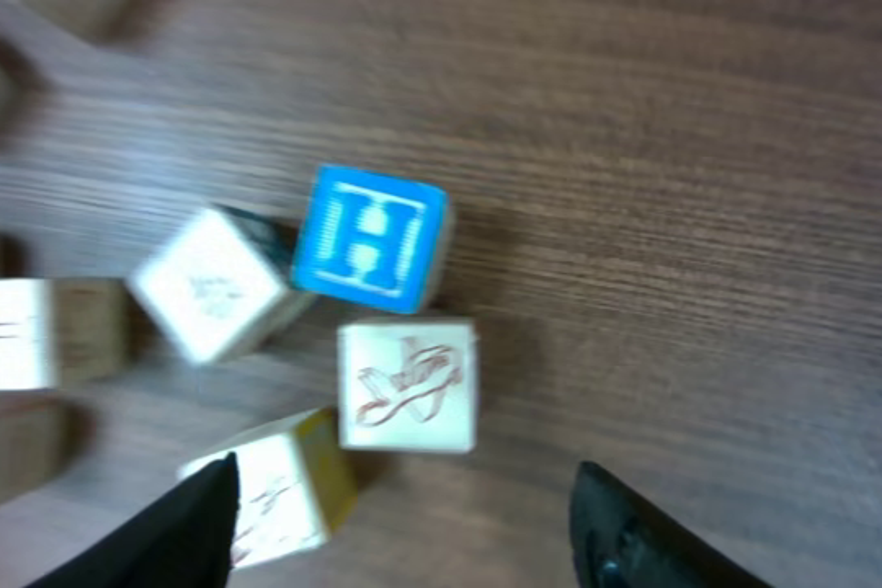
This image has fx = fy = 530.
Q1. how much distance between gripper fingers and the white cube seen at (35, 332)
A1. 0.113 metres.

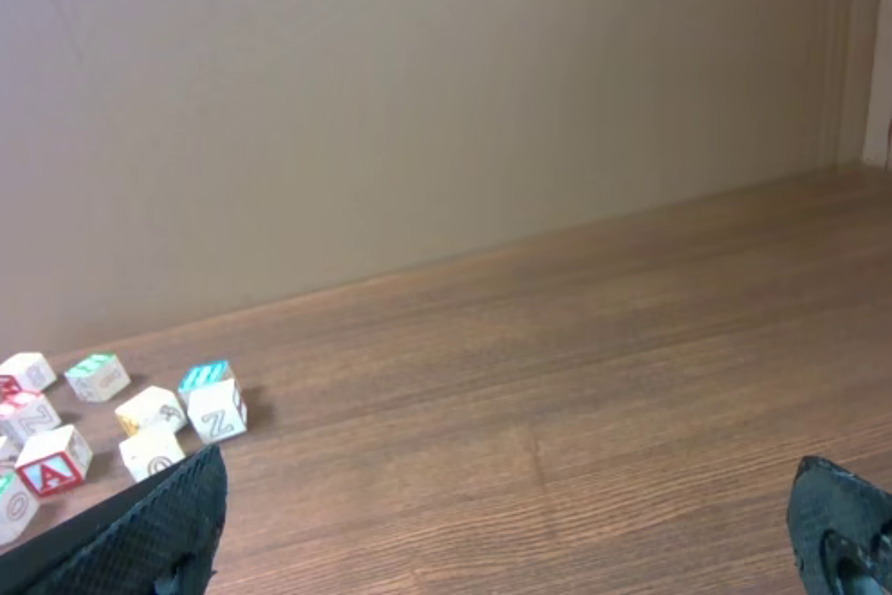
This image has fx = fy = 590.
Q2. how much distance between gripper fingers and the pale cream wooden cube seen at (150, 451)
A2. 0.377 metres.

